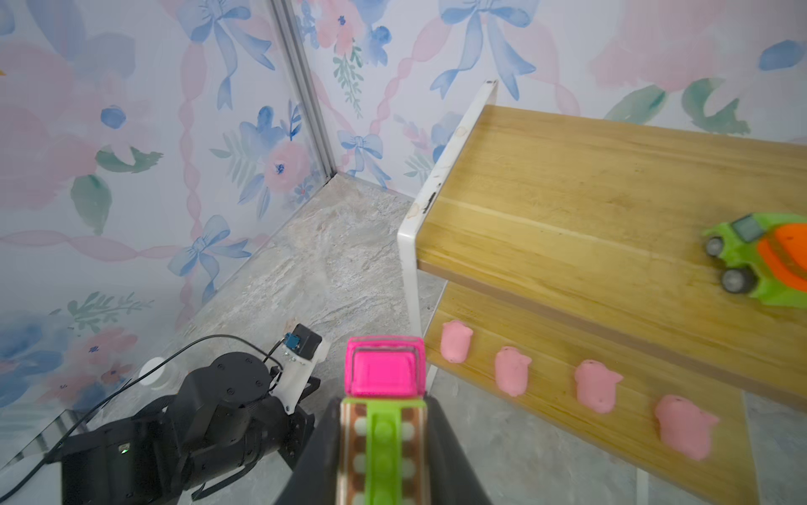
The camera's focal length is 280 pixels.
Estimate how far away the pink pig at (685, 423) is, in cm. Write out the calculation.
Real span: about 4.0 cm
Edges: (673, 449), (695, 405)
Span in pixels = sqrt((695 - 673)^2 + (449 - 405)^2) = 49 px
Distance from the camera = focal length * real span / span in pixels = 280 * 4.0 / 49 = 22.9 cm
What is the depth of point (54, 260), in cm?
42.5
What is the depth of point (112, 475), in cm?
22.3
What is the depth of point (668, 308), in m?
0.15
